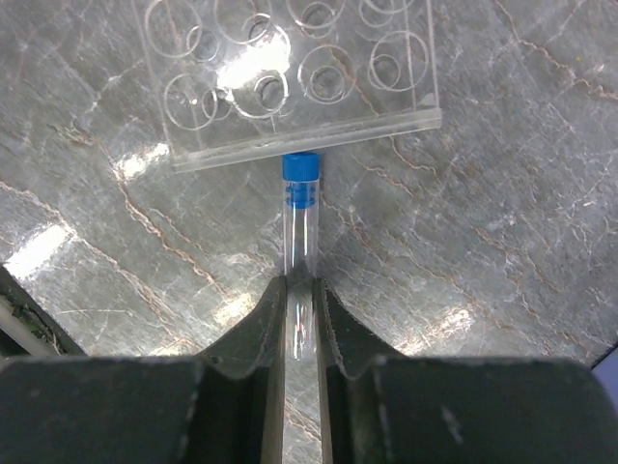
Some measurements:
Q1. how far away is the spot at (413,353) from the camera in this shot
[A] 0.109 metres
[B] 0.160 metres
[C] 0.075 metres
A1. [B]

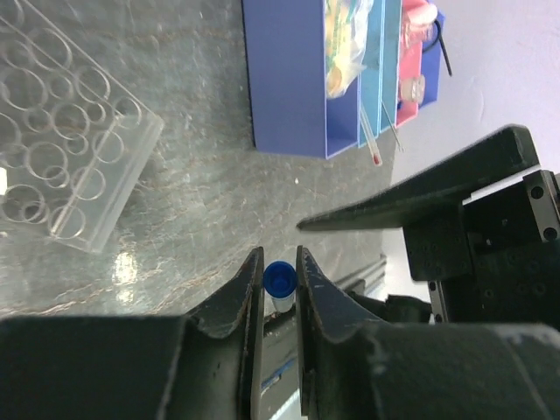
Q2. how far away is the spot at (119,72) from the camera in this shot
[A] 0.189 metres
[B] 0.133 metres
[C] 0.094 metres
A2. [A]

